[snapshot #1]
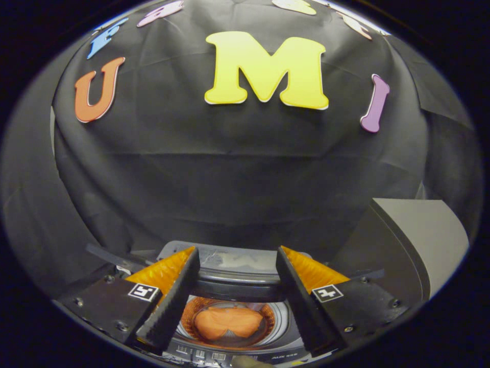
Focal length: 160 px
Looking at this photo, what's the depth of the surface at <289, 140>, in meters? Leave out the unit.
0.483
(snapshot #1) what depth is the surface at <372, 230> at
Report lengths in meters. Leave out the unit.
0.207
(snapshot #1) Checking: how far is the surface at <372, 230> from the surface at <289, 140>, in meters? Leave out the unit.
0.380
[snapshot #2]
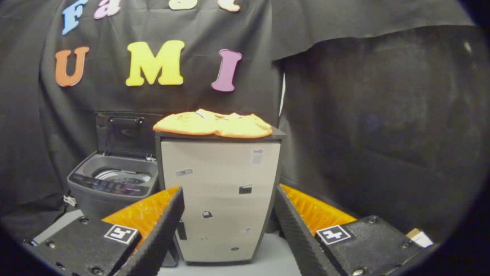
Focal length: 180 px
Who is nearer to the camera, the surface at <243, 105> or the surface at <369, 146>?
surface at <369, 146>
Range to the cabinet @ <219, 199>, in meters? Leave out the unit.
0.543
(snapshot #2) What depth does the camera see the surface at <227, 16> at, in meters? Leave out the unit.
0.891
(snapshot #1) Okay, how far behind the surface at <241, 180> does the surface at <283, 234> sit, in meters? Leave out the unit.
0.177
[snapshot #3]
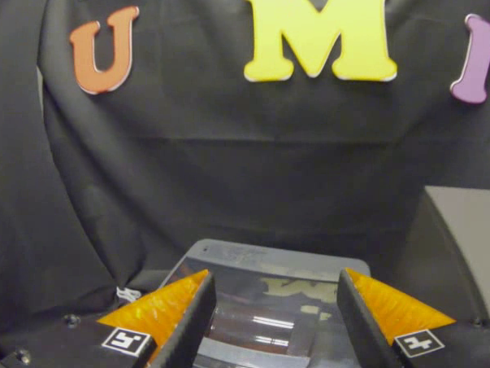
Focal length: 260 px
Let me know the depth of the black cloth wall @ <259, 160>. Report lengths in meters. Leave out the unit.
0.710
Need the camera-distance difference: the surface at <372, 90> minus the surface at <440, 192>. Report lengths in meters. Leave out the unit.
0.237
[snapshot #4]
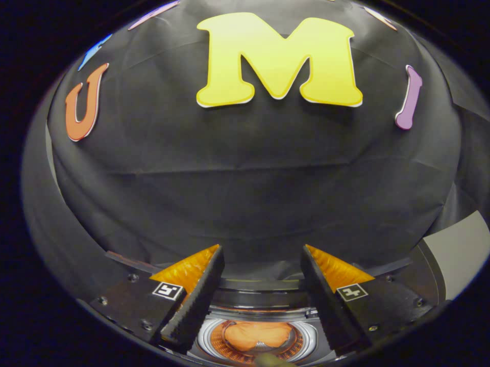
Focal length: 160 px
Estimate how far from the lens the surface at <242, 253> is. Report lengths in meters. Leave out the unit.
0.666
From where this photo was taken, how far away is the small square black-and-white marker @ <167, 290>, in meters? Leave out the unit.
0.064
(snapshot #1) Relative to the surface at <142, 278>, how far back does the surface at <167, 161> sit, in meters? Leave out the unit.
0.433
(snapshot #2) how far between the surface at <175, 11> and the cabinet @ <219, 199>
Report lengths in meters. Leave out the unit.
1.187
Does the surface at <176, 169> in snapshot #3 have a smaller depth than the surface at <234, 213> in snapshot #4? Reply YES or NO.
NO
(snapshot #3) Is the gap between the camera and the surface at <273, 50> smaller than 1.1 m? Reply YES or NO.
YES
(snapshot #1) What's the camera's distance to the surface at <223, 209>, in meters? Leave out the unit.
0.635
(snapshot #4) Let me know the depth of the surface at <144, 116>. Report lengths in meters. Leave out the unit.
0.318
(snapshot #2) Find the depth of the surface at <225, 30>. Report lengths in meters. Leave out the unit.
0.924
